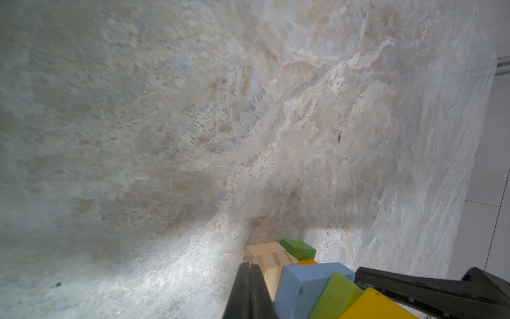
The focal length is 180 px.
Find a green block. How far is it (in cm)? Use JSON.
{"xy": [298, 248], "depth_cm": 14.5}
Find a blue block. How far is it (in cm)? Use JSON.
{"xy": [303, 280], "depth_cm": 10.5}
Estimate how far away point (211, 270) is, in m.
0.125
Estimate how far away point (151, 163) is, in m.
0.099
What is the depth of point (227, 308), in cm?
6.3
